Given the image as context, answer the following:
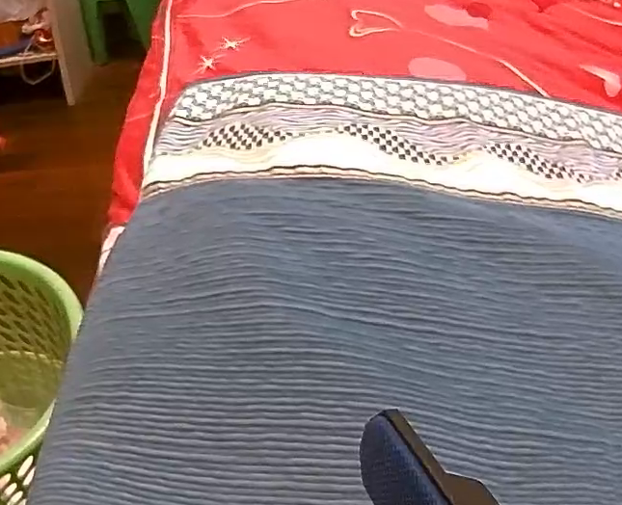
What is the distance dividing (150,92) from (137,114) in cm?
4.6

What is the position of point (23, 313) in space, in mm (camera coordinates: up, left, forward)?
(-61, 277, 528)

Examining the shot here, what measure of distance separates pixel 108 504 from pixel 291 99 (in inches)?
14.77

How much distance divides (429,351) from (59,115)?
1.449m

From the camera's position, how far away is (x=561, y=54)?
637mm

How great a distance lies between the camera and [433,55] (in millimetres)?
600

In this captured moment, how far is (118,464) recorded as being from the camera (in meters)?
0.256

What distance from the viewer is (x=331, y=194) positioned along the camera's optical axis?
41.1 cm

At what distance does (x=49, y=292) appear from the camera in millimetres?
477

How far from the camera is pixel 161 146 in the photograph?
1.639ft

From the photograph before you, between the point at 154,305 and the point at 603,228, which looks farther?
the point at 603,228

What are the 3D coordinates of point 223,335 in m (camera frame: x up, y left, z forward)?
(-0.045, 0.046, 0.314)

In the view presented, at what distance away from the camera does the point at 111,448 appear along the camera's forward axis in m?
0.263

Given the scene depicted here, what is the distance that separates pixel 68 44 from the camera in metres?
1.490

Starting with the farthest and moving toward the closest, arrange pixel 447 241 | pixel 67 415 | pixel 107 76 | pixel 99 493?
pixel 107 76, pixel 447 241, pixel 67 415, pixel 99 493

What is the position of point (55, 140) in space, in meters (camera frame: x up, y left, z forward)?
(0.292, 0.640, 1.392)

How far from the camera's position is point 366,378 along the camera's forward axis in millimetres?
292

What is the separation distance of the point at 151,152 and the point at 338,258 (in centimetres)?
22.2

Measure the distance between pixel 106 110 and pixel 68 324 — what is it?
3.961ft

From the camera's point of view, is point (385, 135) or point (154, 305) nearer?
point (154, 305)

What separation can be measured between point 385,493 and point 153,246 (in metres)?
0.321

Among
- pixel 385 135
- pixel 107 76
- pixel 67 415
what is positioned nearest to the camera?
pixel 67 415

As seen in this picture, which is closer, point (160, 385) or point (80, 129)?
point (160, 385)
